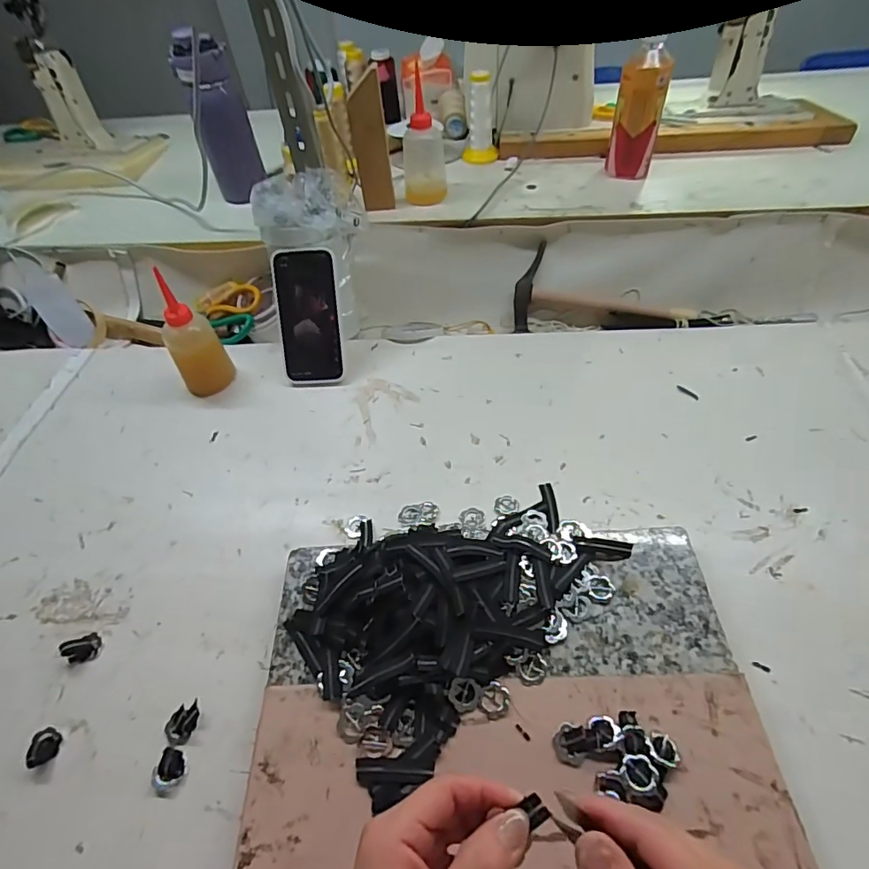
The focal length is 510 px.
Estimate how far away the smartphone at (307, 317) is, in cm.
65.8
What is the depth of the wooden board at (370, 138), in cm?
70.7
